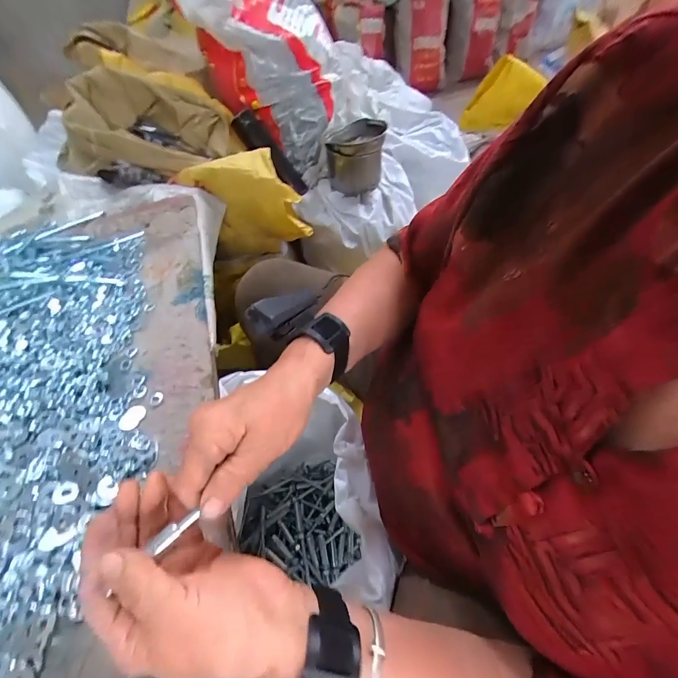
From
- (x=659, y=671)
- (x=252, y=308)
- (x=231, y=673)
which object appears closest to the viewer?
(x=659, y=671)

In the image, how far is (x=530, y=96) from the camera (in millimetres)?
1578

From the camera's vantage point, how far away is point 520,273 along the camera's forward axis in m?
0.231

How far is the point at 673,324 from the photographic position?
15.8 centimetres

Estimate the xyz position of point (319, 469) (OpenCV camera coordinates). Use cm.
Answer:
(-3.8, 25.8, 70.2)

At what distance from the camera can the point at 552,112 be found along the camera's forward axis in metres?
0.210

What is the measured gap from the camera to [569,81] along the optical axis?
20.4cm

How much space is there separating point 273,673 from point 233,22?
0.986 m

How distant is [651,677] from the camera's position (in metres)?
0.170

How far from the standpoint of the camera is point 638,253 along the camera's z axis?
172 mm

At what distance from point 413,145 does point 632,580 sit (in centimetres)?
112.7

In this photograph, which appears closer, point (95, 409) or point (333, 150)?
point (95, 409)

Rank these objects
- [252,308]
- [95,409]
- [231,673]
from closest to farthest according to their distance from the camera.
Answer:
[231,673] < [252,308] < [95,409]

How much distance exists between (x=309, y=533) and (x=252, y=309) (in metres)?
0.491

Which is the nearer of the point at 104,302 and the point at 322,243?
the point at 104,302

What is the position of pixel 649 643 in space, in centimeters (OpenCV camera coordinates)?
(14.7, 14.4, 16.8)

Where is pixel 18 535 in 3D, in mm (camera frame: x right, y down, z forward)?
(-268, 164, 297)

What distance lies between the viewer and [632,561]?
0.557ft

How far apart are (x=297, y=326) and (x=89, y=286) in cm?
34.2

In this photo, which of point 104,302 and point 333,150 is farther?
point 333,150

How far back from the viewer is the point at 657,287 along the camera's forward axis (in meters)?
0.164

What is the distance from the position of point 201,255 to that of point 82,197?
29.6 centimetres

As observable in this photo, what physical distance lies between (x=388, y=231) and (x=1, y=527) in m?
0.806
